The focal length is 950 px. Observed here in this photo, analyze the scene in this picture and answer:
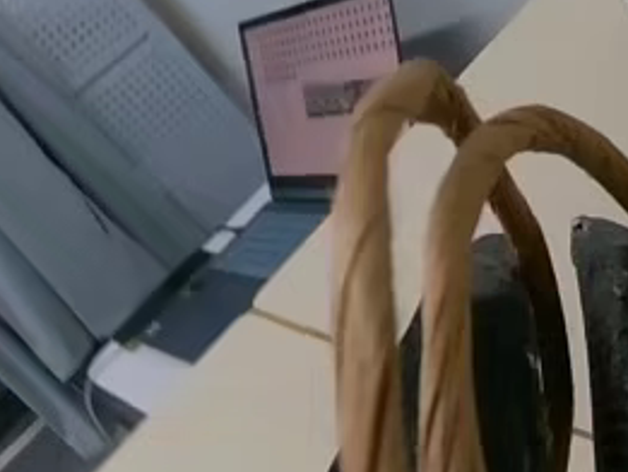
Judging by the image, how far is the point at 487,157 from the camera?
77 mm

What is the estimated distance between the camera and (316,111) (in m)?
1.085

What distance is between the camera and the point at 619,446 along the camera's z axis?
0.070 metres

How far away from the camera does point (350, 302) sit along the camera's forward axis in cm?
6.6

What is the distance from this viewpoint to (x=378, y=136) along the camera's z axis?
0.071m

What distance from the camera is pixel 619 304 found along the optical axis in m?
0.075

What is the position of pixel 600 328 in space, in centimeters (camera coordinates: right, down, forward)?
(2.5, 0.8, 7.9)

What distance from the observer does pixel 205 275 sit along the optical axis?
3.898 feet

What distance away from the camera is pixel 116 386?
1.114m

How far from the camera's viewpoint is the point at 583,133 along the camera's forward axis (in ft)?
0.288

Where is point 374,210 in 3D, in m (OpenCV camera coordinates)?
(0.004, -0.002, 0.068)
